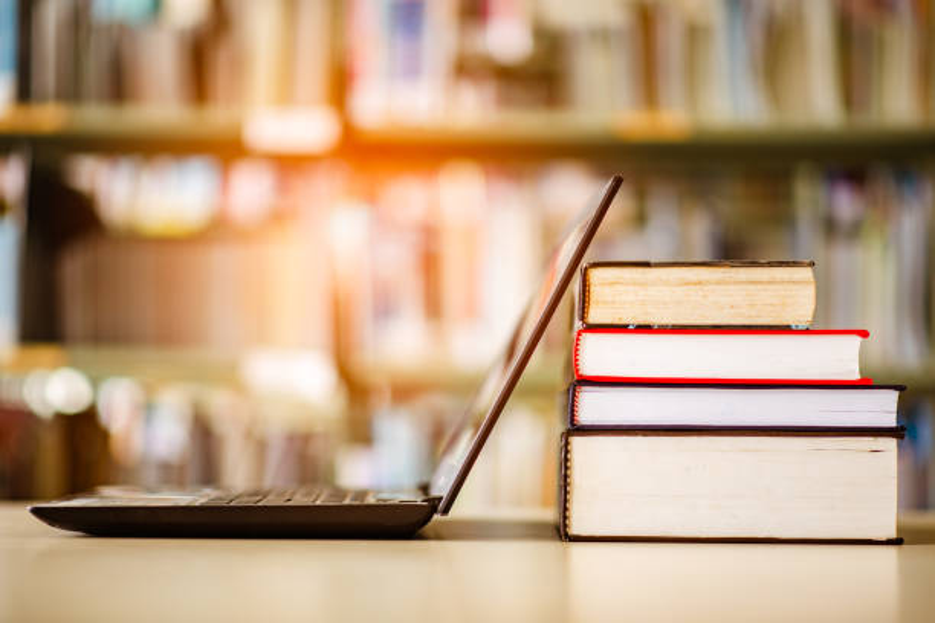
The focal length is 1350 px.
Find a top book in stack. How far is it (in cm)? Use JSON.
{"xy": [700, 295], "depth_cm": 80.5}
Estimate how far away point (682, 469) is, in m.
0.788
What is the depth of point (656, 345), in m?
0.805
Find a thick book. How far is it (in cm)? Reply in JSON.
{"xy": [731, 487], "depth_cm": 78.8}
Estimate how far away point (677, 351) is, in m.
0.805
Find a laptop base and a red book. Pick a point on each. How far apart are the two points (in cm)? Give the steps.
Laptop base: pixel (240, 516), depth ≈ 78.5 cm
Red book: pixel (720, 356), depth ≈ 80.3 cm
Gap across the image ≈ 29.8 cm
Depth gap = 80.3 - 78.5 = 1.8 cm
Distance = √(gap across the image² + depth gap²) = √(29.8² + 1.8²) = 29.9 cm
